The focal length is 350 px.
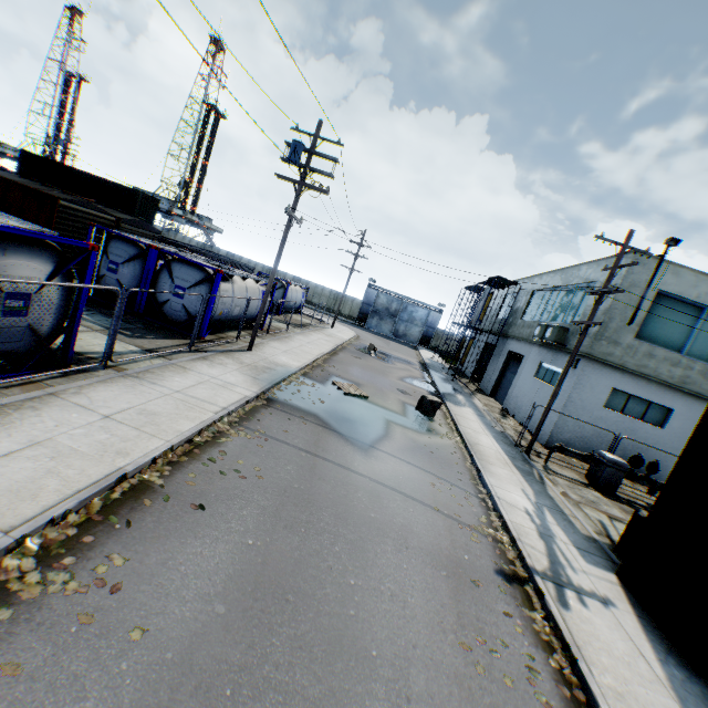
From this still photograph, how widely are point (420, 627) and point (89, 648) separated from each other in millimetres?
4087

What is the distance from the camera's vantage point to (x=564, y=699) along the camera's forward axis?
4.83m

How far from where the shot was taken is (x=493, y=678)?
4762 mm

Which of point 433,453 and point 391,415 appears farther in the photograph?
point 391,415

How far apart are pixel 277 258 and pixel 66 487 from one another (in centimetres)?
1169

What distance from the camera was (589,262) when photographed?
19.6 m

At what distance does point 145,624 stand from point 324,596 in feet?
7.43

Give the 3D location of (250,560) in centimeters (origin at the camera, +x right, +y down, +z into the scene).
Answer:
(-153, 305, 523)

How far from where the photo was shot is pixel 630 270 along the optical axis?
16.0 meters

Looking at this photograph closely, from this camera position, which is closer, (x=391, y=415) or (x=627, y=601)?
(x=627, y=601)

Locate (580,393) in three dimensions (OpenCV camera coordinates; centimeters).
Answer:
(1088, 189, 1703)

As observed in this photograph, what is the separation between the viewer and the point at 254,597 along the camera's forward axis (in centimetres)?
468

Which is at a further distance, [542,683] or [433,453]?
[433,453]

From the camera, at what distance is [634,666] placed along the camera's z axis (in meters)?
5.59

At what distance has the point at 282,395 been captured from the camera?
40.8ft

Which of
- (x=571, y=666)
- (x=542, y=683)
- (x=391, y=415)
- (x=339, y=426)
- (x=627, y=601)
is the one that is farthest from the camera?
(x=391, y=415)

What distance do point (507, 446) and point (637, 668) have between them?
33.8 ft

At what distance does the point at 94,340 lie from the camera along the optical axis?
10.7 m

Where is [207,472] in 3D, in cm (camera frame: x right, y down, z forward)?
(-283, 230, 684)

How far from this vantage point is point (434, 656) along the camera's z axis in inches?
188

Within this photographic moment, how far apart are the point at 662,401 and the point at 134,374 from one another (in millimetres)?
21615

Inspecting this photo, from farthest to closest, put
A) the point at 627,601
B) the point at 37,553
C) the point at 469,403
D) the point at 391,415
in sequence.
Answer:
the point at 469,403, the point at 391,415, the point at 627,601, the point at 37,553

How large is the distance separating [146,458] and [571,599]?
27.2ft
